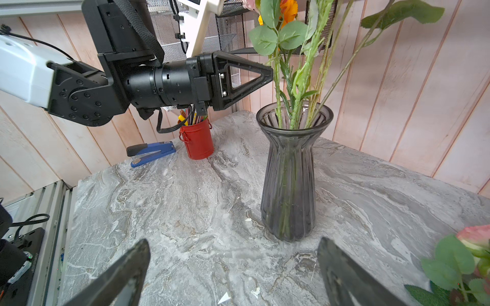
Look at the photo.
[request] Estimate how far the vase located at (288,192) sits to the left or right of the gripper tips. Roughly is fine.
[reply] Right by 8 cm.
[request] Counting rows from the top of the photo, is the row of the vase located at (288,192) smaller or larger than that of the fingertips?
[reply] Smaller.
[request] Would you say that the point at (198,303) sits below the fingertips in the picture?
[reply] Yes.
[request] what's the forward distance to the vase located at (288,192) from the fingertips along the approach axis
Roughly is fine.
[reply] 15 cm.
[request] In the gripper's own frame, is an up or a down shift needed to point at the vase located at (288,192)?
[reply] Down.
